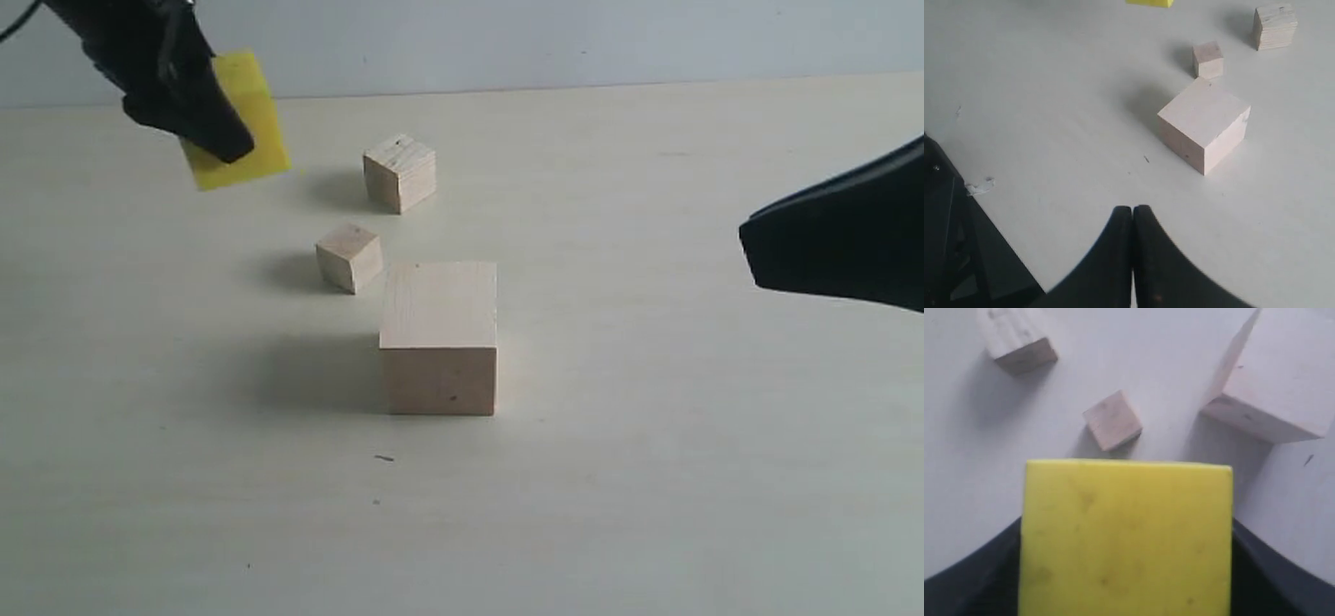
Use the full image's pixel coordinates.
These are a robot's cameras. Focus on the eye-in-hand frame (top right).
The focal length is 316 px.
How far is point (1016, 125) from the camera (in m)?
0.54
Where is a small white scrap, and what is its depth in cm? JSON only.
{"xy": [978, 186], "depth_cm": 49.5}
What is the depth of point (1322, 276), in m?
0.34
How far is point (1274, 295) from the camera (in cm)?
34.5
